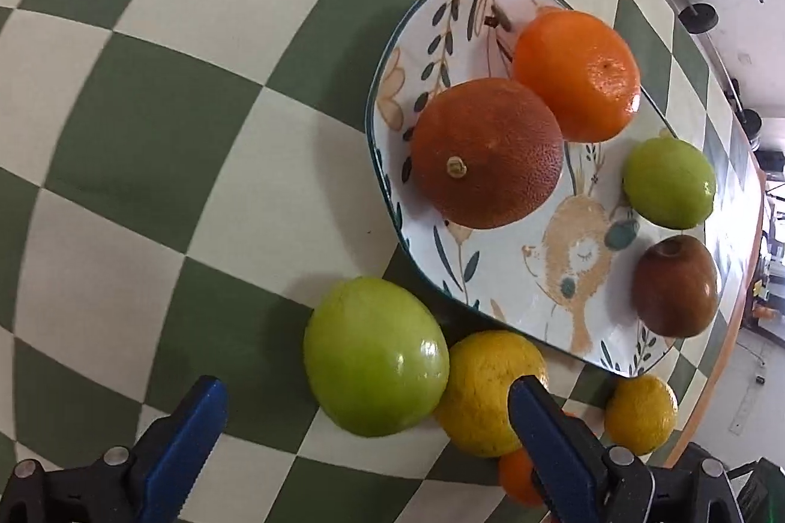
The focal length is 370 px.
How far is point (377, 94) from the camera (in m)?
0.112
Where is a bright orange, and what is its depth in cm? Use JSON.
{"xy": [580, 68], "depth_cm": 10.6}
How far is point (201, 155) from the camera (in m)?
0.128
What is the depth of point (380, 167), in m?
0.116
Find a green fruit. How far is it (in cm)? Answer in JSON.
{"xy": [374, 346], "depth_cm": 11.4}
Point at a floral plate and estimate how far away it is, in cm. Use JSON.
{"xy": [554, 273], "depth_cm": 17.3}
